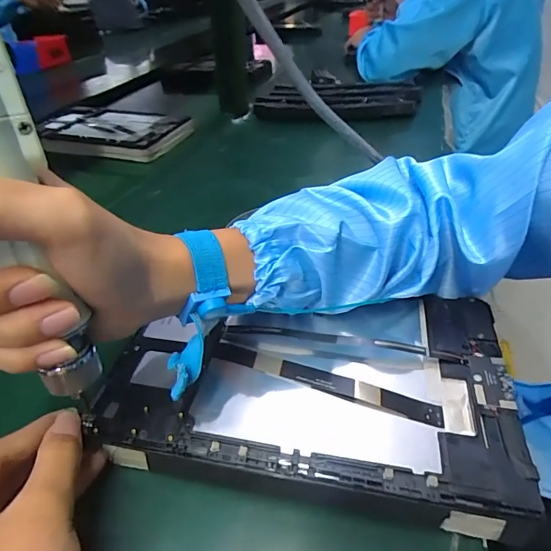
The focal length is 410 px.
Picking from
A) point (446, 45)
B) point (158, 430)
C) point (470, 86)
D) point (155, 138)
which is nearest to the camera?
point (158, 430)

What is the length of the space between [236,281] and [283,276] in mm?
28

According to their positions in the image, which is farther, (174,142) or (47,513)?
(174,142)

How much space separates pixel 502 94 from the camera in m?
0.962

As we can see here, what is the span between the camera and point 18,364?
0.568 feet

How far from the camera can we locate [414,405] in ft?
0.768

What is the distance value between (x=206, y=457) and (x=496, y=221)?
21.9cm

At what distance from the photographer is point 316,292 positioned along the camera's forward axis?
0.880ft

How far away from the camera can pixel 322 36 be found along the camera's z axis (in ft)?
4.821

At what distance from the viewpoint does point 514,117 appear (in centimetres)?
102.1

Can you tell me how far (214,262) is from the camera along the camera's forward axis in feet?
0.741

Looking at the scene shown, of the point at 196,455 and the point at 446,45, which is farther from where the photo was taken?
the point at 446,45

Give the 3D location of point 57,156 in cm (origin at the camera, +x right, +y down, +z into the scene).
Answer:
(-34.7, -18.9, 65.9)

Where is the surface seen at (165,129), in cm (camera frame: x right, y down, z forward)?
(-17.5, -23.2, 65.8)

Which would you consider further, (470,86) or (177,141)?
(470,86)

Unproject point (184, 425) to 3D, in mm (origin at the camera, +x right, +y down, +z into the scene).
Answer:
(-50, 83, 229)

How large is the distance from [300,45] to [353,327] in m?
1.450

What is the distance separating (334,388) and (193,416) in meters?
0.083

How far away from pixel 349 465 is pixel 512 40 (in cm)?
109.5

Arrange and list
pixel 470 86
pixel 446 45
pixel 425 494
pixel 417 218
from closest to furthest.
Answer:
pixel 425 494, pixel 417 218, pixel 446 45, pixel 470 86

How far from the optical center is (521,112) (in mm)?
1030

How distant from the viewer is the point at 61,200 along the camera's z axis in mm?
154

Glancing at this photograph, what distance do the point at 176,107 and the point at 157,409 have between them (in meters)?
0.901
